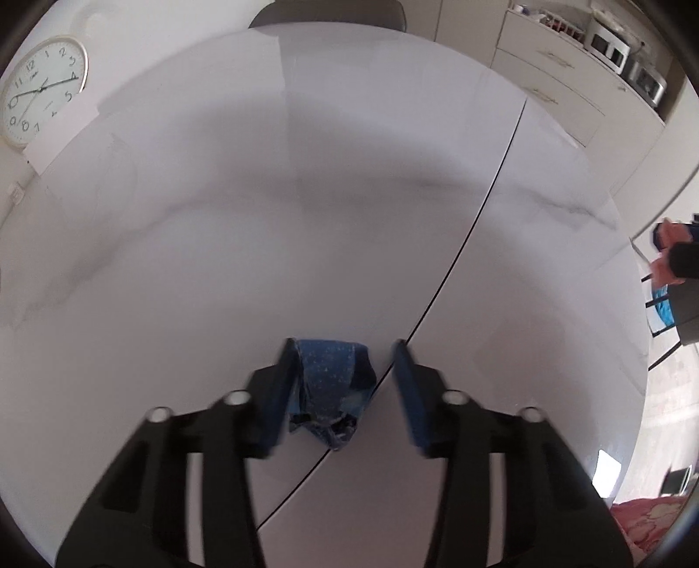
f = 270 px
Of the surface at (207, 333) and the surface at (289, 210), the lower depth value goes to the surface at (207, 333).
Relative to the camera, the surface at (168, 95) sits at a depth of 265 millimeters.
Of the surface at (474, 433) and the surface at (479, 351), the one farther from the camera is the surface at (479, 351).
